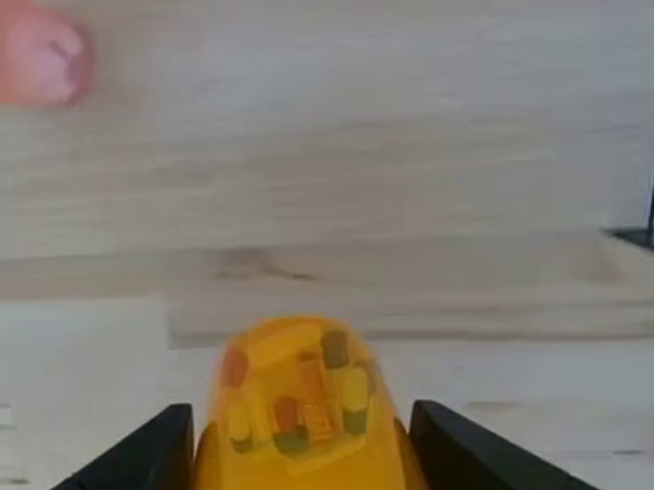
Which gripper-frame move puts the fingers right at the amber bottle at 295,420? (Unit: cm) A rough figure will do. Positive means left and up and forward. +0, +1, -2
